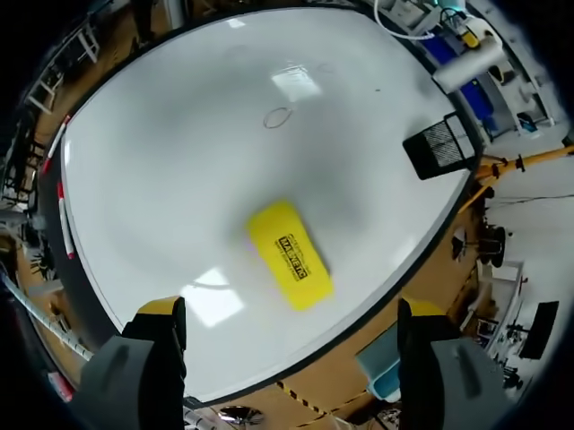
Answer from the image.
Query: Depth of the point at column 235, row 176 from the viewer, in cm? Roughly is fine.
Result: Approximately 20 centimeters.
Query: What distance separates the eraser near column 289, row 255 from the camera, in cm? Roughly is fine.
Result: Approximately 18 centimeters.
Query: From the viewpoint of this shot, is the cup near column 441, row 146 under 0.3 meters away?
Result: Yes.
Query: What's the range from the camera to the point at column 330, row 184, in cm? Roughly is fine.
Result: Approximately 22 centimeters.
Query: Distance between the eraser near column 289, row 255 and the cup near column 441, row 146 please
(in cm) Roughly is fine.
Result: Approximately 25 centimeters.
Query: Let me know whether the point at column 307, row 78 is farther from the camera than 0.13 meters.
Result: Yes.
